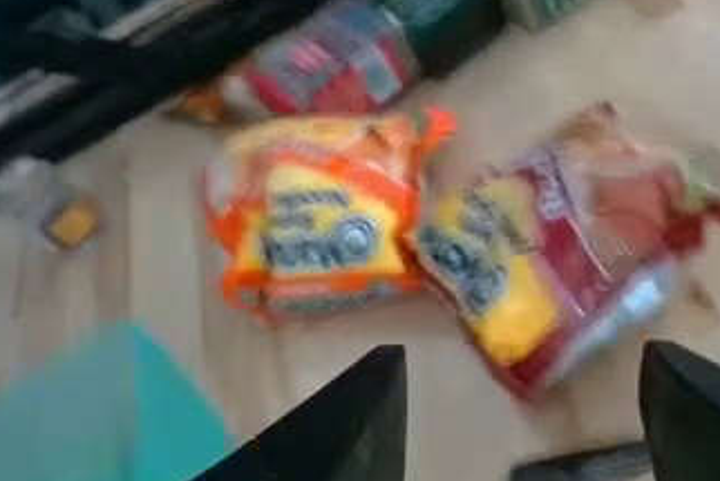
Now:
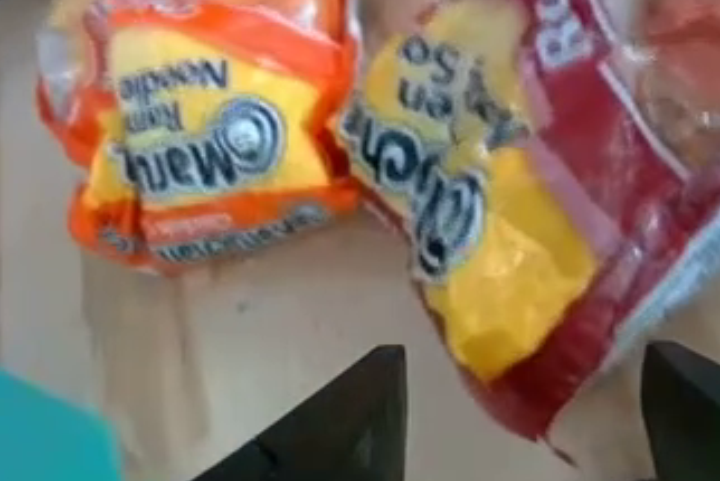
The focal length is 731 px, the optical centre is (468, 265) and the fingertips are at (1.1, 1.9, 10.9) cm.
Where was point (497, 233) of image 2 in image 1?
[512, 295]
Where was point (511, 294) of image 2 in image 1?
[516, 325]
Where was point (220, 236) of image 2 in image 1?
[324, 298]
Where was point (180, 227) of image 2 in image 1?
[296, 290]
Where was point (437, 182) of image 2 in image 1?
[481, 269]
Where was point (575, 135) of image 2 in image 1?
[555, 252]
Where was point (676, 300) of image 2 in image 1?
[599, 340]
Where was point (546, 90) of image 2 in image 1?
[542, 229]
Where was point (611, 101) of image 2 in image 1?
[574, 237]
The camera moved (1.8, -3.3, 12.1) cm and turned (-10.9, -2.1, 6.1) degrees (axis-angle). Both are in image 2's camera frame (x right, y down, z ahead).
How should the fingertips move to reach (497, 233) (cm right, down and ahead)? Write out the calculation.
Match in image 1: (512, 295)
Lens distortion: small
With the camera's turn undone = (512, 295) rotated by (10.9, 2.1, -6.1) degrees = (535, 149)
Shift in y = 149 - 233 = -84 px
Pixels from centre = 149 - 265 = -116 px
Depth = (focal length × move down - pixels from centre × move ahead) / shift = (731 × (-3.3) - (-116) × 12.1) / (-84) = (-2412.3 - (-1403.6)) / (-84) = -1008.7 / (-84) = 12.0 cm
Right of the camera = (x - centre x) × depth / focal length = (497 - 468) × 12.0 / 731 = 0.5 cm
Down from the camera = (y - centre y) × depth / focal length = (233 - 265) × 12.0 / 731 = -0.5 cm
From the fingertips = (right, down, depth) - fingertips = (0.5, -0.5, 12.0) - (1.1, 1.9, 10.9) = (-0.6, -2.4, 1.1) cm
Between the fingers? no
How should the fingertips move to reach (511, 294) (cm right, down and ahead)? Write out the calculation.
Match in image 1: (516, 325)
Lens distortion: small
With the camera's turn undone = (516, 325) rotated by (10.9, 2.1, -6.1) degrees = (542, 179)
Shift in y = 179 - 294 = -115 px
Pixels from centre = 179 - 265 = -86 px
Depth = (focal length × move down - pixels from centre × move ahead) / shift = (731 × (-3.3) - (-86) × 12.1) / (-115) = (-2412.3 - (-1040.6)) / (-115) = -1371.7 / (-115) = 11.9 cm
Right of the camera = (x - centre x) × depth / focal length = (511 - 468) × 11.9 / 731 = 0.7 cm
Down from the camera = (y - centre y) × depth / focal length = (294 - 265) × 11.9 / 731 = 0.5 cm
From the fingertips = (right, down, depth) - fingertips = (0.7, 0.5, 11.9) - (1.1, 1.9, 10.9) = (-0.4, -1.4, 1.0) cm
Between the fingers? maybe
